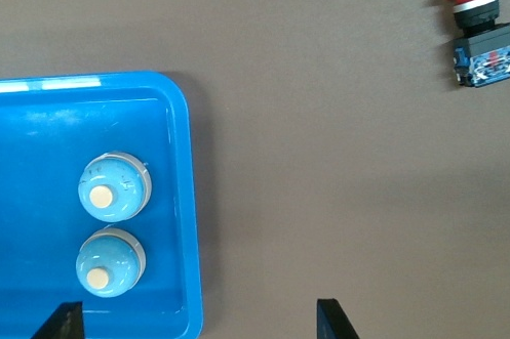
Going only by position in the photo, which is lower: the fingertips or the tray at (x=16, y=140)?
The fingertips are lower in the photo.

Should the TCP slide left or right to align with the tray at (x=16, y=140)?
I'm going with left.

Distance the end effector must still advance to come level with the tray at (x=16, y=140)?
I'd say 0.225 m.

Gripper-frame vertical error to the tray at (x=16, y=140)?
The gripper should go 0.056 m up.

